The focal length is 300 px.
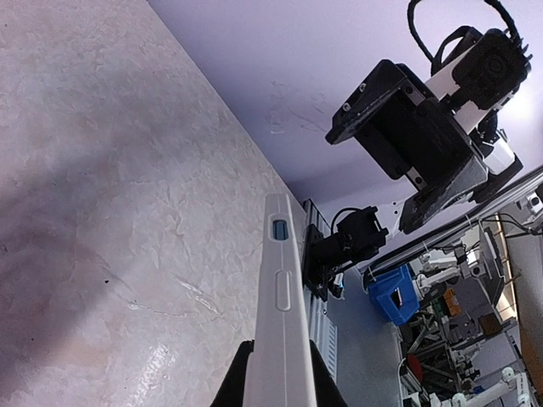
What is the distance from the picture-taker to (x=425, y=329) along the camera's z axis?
10.870 ft

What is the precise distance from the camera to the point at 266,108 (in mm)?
687

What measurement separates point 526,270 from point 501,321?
1.117 metres

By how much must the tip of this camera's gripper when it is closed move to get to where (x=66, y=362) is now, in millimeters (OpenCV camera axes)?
(-136, 53, 50)

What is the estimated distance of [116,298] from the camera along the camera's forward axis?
20.7 cm

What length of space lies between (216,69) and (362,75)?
0.340 metres

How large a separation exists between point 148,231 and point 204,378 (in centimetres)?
14.9

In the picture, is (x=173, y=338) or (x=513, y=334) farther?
(x=513, y=334)

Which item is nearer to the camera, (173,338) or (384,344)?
(173,338)

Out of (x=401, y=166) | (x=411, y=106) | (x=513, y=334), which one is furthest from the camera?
(x=513, y=334)

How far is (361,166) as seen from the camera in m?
0.721

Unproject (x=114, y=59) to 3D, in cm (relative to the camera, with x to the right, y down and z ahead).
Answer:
(-22.2, -20.3, 34.7)

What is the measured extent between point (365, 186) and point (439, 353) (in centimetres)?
343.0

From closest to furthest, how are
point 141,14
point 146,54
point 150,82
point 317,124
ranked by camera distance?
point 150,82 < point 146,54 < point 141,14 < point 317,124

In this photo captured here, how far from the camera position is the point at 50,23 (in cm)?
25.6

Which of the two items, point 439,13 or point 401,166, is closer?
point 401,166

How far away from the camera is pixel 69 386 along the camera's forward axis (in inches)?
5.35

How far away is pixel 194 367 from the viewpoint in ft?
0.762

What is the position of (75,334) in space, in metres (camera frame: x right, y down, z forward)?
(-0.135, 0.089, 0.161)

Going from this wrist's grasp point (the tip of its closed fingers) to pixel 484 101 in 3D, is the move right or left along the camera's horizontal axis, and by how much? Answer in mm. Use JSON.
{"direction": "right", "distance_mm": 132}

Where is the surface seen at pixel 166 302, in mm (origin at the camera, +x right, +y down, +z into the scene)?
(-95, 88, 249)

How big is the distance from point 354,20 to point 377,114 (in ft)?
1.627

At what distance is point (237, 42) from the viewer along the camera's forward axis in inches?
24.48

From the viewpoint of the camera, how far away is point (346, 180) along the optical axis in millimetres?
743

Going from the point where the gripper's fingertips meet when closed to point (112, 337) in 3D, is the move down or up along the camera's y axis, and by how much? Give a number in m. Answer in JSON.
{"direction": "down", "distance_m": 0.048}

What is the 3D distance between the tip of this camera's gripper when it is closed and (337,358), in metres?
0.430

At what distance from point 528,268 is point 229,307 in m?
4.830
